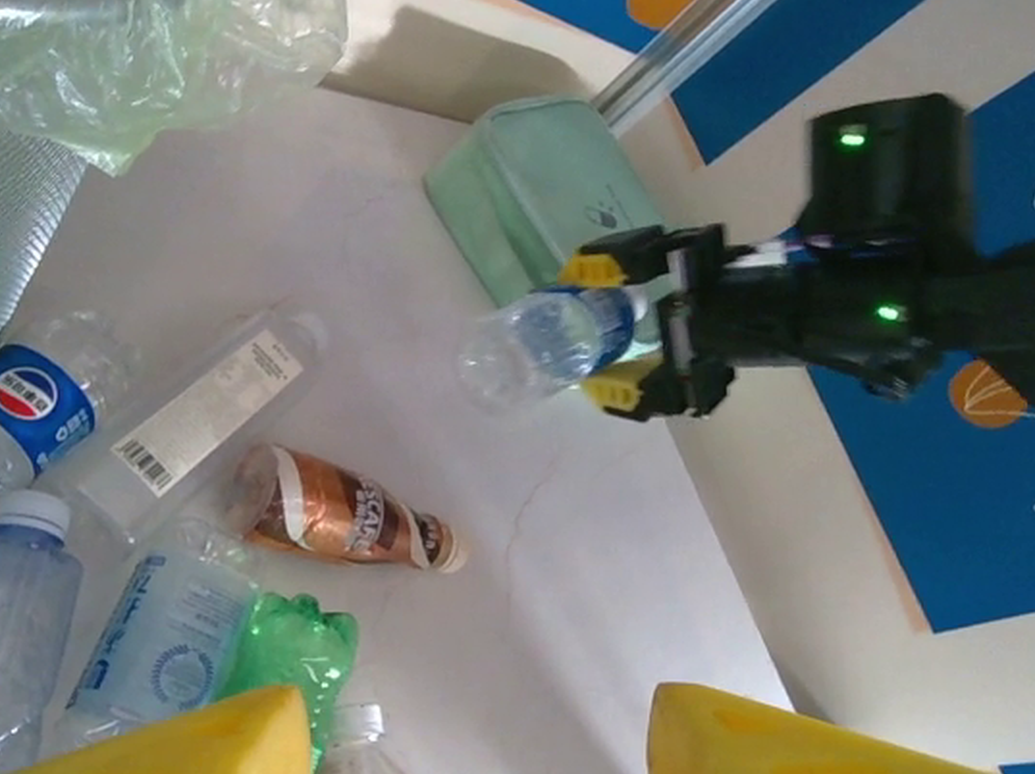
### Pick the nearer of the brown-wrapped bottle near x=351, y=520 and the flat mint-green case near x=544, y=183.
the brown-wrapped bottle

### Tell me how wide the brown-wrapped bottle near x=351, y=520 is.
0.050 metres

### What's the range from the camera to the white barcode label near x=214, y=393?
0.409 metres

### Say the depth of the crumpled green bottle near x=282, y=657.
0.378 metres

